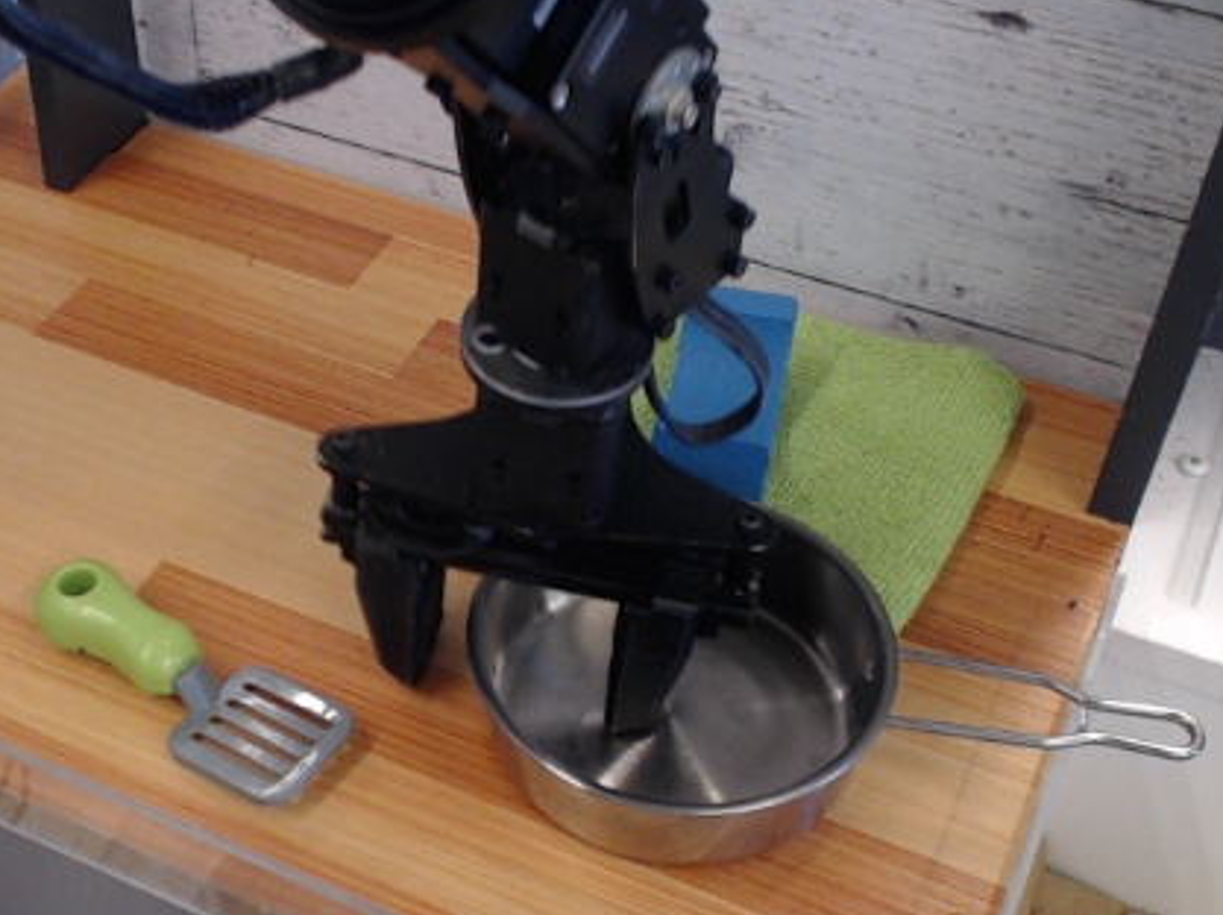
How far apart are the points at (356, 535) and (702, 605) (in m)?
0.08
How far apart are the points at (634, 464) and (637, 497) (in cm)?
1.0
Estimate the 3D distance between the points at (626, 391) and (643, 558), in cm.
6.3
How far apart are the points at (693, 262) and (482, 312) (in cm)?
4.3
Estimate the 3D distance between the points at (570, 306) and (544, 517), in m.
0.06
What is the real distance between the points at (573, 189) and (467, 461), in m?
0.08
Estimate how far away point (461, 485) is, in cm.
39.4
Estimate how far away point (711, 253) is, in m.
0.35
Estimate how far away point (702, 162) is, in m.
0.32
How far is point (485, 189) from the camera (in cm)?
33.8
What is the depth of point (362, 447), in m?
0.40
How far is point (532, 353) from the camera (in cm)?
35.4
